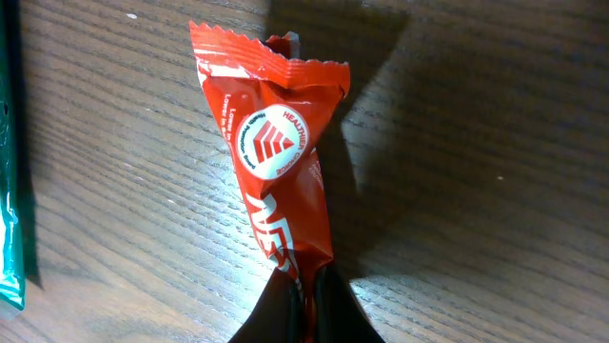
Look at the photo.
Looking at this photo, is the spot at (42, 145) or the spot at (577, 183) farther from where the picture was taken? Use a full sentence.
In this photo, of the spot at (42, 145) and the spot at (577, 183), the more distant one is the spot at (42, 145).
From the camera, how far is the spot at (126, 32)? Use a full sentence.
The photo places the spot at (126, 32) at a depth of 9 centimeters.
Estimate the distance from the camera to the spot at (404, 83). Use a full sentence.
The camera sees the spot at (404, 83) at a depth of 7 centimeters.
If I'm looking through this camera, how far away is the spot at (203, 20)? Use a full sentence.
Measured from the camera, the spot at (203, 20) is 8 centimeters away.
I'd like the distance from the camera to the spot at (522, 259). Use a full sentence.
Measured from the camera, the spot at (522, 259) is 8 centimeters away.
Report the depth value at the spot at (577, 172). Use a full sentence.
Seen from the camera, the spot at (577, 172) lies at a depth of 7 centimeters.
